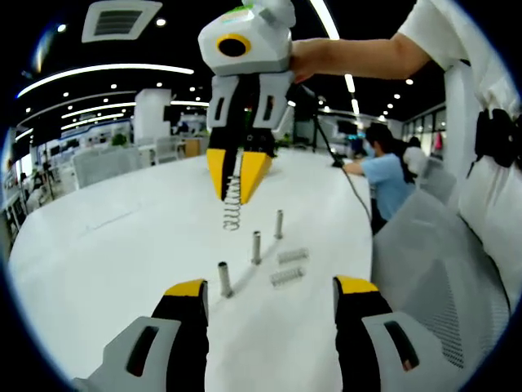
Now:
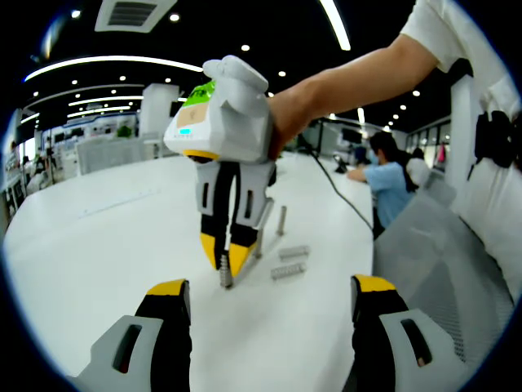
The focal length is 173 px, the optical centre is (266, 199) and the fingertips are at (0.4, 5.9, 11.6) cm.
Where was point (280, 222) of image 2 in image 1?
[278, 226]
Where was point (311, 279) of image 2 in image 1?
[310, 282]
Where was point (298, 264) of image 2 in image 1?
[297, 268]
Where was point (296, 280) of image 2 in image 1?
[295, 284]
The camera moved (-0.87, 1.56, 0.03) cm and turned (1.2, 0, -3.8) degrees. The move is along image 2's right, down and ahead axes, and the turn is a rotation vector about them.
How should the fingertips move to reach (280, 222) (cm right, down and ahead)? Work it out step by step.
Match in image 1: (278, 226)
Lens distortion: small
Without the rotation = (278, 226) rotated by (-1.2, 0, 3.8) degrees = (276, 230)
Parallax in y = 230 - 222 = 8 px, too small to triangulate
Estimated depth: about 33.1 cm
Right of the camera = (x - centre x) * depth / focal length = (280 - 266) * 33.1 / 173 = 2.7 cm
Down from the camera = (y - centre y) * depth / focal length = (222 - 199) * 33.1 / 173 = 4.4 cm
From the fingertips = (right, down, depth) - fingertips = (2.7, 4.4, 33.1) - (0.4, 5.9, 11.6) = (2.3, -1.5, 21.5) cm
Between the fingers? no
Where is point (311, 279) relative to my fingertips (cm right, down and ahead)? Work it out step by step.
Match in image 1: (310, 282)
Lens distortion: too large to triangulate
Estimated depth: about 22.9 cm
Right of the camera: about 6.5 cm
Down from the camera: about 11.7 cm
From the fingertips = (right, down, depth) - fingertips = (6.5, 11.7, 22.9) - (0.4, 5.9, 11.6) = (6.1, 5.8, 11.3) cm
Between the fingers? no
